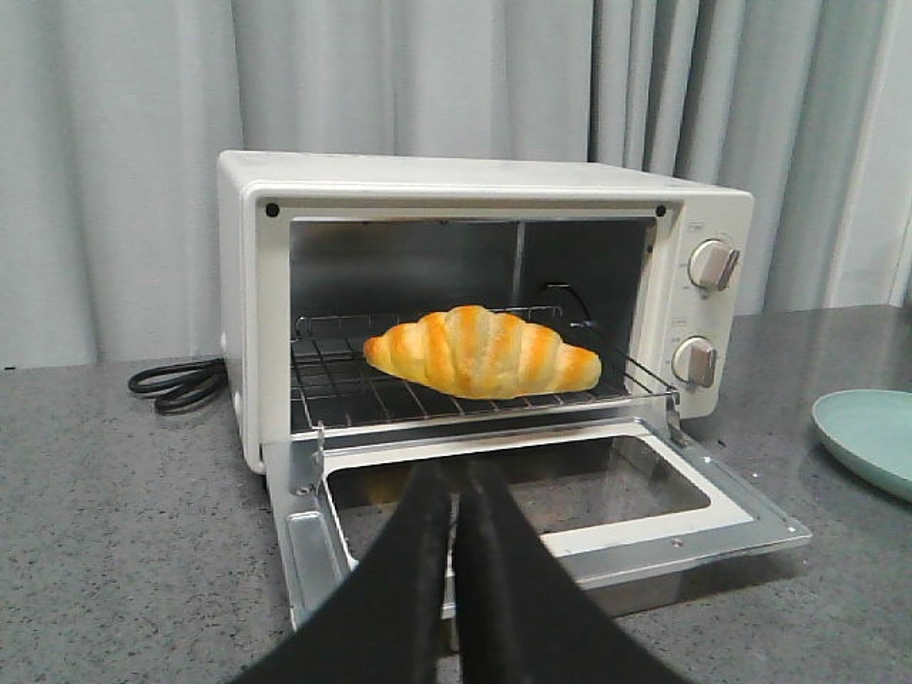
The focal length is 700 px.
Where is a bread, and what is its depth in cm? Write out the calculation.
Pixel: (470, 352)
Endpoints: (388, 330), (594, 384)
Size in pixels = √((594 - 388)² + (384 - 330)²) = 213 px
Physical size ≈ 14.2 cm
Distance = focal length · physical size / size in pixels = 700 · 14.2 / 213 = 46.7 cm
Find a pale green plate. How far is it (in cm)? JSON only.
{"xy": [862, 423], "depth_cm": 59.1}
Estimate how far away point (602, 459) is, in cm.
52.2
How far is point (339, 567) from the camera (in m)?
0.35
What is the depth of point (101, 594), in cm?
37.1
